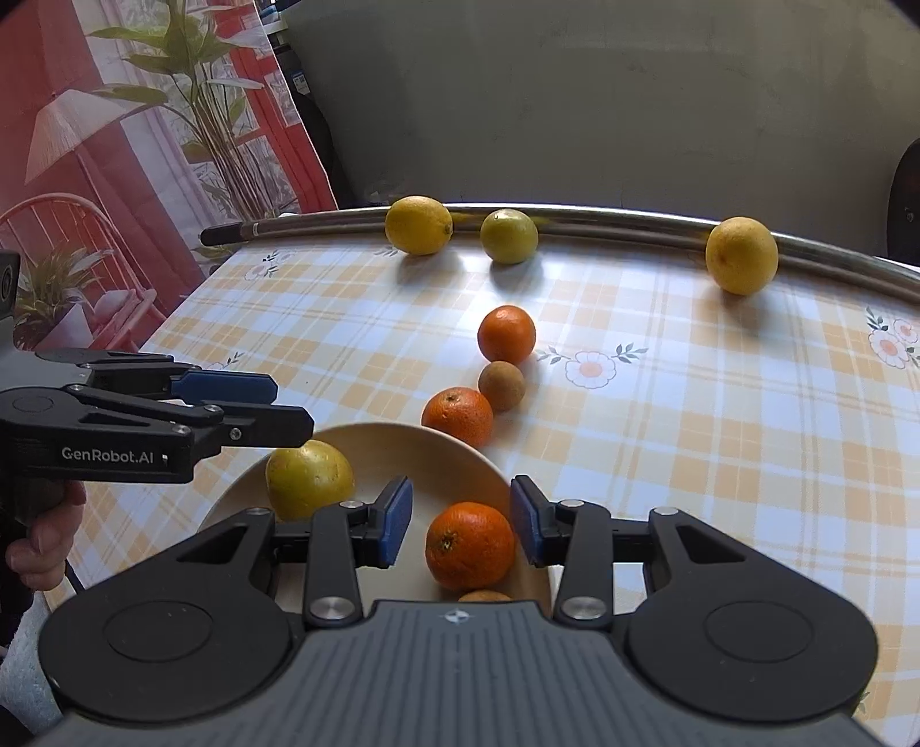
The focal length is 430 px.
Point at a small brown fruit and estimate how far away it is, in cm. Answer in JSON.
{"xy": [502, 385], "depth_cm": 23.4}
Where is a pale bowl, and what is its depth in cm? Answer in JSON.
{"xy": [403, 443], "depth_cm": 22.1}
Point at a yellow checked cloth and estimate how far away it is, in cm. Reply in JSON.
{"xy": [719, 437], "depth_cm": 19.7}
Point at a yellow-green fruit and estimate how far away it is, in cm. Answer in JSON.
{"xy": [309, 478], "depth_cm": 19.6}
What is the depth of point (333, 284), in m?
0.40
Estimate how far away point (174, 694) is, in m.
0.03
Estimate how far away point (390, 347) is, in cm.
31.0
